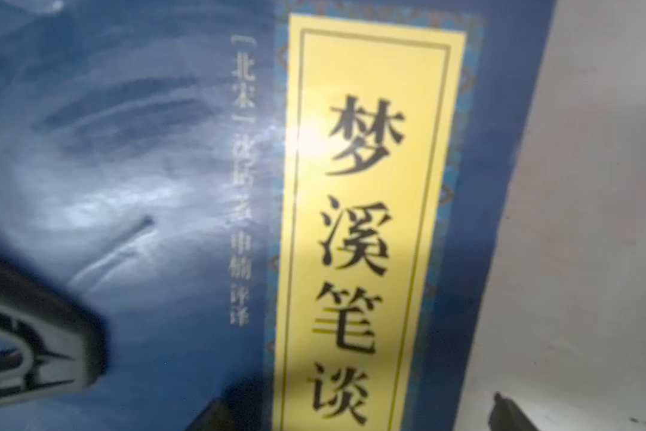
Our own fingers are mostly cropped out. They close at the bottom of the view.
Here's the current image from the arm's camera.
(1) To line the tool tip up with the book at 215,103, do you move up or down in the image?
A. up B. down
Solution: A
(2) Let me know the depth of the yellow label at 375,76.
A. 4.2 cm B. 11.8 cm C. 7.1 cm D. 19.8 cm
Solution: C
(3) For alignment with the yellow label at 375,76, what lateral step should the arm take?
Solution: 0.4 cm to the right
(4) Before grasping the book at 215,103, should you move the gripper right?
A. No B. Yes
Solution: A
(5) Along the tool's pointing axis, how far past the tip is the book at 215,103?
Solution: 1.3 cm
